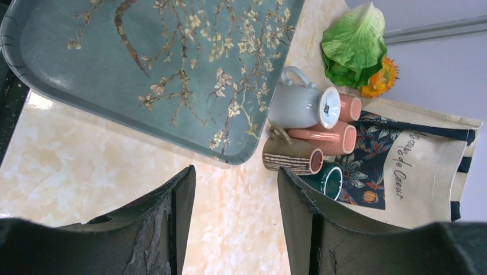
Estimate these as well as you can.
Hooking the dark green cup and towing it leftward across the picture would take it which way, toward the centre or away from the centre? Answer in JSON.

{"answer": "toward the centre"}

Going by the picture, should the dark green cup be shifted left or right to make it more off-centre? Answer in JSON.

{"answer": "right"}

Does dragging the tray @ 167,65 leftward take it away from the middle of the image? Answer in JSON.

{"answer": "yes"}

